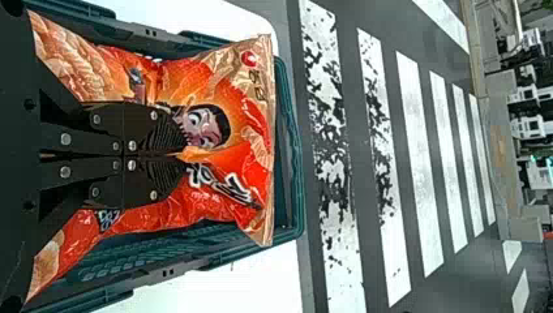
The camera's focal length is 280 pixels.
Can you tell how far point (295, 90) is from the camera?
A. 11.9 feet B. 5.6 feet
B
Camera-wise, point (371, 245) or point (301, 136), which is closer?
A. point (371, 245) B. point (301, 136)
B
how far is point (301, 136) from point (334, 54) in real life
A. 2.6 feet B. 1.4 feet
A
